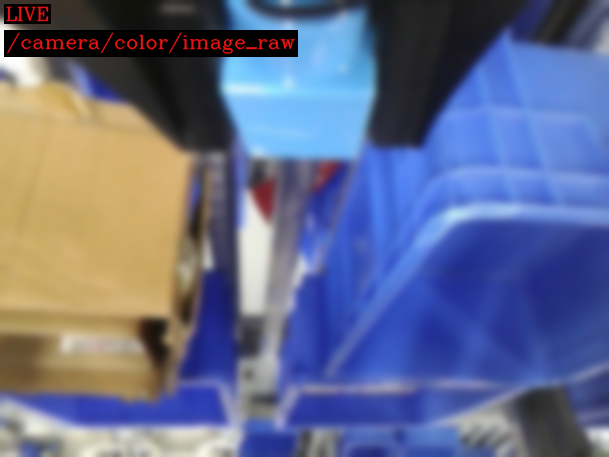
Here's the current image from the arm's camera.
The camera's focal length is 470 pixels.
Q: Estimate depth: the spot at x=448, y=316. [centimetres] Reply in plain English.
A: About 67.4 centimetres from the camera.
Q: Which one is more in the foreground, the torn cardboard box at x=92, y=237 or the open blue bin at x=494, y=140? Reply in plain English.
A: The open blue bin is nearer the lens.
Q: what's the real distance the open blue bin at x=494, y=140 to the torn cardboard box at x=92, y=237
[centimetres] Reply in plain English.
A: Straight line: 27.5 centimetres.
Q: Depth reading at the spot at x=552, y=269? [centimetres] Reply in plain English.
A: The depth is 65.0 centimetres.
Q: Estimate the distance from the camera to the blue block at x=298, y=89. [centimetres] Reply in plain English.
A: The depth is 9.3 centimetres.
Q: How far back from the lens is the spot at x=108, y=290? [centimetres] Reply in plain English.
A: It's 33.0 centimetres away.
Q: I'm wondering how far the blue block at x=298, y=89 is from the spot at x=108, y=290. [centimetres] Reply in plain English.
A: Estimated: 28.1 centimetres.
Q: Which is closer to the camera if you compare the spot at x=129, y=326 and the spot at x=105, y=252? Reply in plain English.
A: Looks like the spot at x=105, y=252.
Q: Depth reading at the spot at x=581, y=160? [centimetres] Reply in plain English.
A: 28.8 centimetres or so.
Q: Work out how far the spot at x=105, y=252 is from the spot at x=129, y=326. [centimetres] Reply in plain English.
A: roughly 9.9 centimetres
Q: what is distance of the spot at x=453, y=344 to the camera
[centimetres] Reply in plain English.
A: Depth: 64.8 centimetres.
